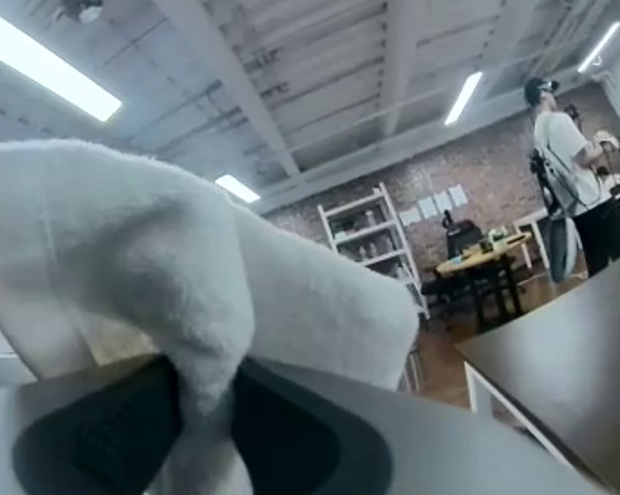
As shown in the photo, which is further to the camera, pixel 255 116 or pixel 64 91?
pixel 255 116

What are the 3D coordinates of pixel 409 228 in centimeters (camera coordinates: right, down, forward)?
(159.8, -28.1, 456.3)

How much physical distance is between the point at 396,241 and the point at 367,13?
3.141 meters

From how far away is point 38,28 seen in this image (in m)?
0.778

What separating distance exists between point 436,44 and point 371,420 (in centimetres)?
397.7

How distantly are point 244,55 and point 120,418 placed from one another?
8.527ft

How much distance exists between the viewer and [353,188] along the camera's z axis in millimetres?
4738

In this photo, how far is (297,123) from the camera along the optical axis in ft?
11.548

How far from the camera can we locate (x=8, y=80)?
93.2 cm

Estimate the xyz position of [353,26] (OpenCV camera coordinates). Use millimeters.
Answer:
(542, -1967, 2142)

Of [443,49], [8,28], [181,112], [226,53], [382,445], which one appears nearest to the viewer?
[382,445]

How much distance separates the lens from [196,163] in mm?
3455

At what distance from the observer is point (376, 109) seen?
391.5cm

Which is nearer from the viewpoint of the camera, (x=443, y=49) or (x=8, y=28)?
(x=8, y=28)

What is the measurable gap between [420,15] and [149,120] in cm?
271.4

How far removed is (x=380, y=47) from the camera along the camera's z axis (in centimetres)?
259.0

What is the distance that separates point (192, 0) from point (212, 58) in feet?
1.539

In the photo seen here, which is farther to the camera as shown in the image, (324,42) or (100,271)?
(324,42)

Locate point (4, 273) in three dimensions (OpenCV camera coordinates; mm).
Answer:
(-96, 12, 52)

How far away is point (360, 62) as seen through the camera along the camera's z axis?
2.713 m

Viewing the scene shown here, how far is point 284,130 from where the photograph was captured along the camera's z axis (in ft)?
11.742

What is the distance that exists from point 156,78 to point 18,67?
1.264 m

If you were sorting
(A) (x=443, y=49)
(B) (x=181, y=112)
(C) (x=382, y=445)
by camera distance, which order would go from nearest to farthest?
(C) (x=382, y=445) < (B) (x=181, y=112) < (A) (x=443, y=49)
